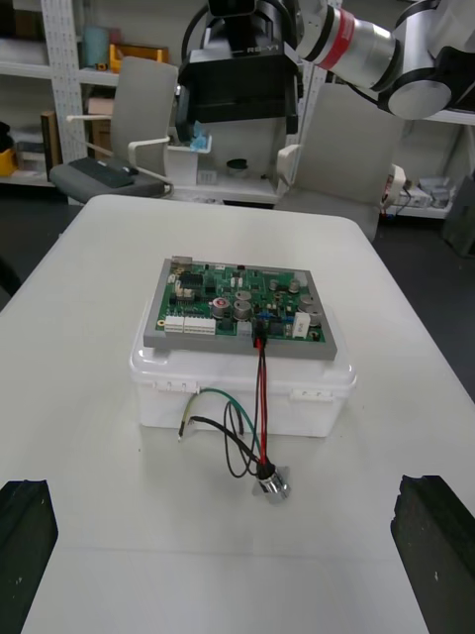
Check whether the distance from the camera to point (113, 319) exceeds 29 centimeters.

yes

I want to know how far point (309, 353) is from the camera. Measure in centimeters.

The camera is 38.9 centimeters from point (309, 353).

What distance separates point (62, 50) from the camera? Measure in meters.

About 2.113 meters.

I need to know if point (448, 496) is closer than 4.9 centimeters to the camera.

no

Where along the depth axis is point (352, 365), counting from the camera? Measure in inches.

Somewhere near 17.1 inches.

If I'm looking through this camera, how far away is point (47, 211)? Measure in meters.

About 2.486 meters from the camera.

